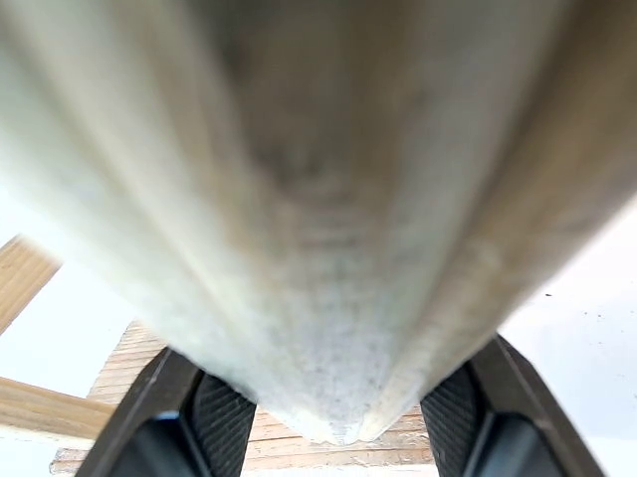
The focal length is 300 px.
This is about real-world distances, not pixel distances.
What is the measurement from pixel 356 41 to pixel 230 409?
0.07 meters

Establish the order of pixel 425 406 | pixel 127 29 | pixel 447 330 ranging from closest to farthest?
1. pixel 127 29
2. pixel 447 330
3. pixel 425 406

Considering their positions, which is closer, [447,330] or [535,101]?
[535,101]

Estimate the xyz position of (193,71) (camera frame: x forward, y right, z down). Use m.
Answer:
(0.035, -0.015, -0.022)

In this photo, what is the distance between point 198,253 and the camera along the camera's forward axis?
0.05m

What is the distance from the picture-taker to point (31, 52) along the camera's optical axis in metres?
0.04

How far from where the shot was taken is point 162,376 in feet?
0.19

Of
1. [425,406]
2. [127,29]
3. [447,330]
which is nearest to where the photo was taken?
[127,29]

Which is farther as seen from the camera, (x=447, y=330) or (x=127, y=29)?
(x=447, y=330)

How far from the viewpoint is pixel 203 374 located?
6.1 cm

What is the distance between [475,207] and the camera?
42 millimetres

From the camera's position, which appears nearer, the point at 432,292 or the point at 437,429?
the point at 432,292

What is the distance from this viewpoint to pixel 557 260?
0.05 metres

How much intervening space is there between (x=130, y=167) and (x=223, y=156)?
1.4 centimetres

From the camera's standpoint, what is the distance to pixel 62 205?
0.147ft

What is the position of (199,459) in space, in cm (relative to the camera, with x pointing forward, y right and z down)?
(6.2, -2.6, 4.2)

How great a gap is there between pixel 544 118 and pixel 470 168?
0.01 meters

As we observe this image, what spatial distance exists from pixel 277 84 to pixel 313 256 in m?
0.02

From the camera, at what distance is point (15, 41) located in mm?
36

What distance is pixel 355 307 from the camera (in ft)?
0.17

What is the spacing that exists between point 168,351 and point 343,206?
50mm

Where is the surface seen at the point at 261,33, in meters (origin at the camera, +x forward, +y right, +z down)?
(0.033, -0.007, -0.024)
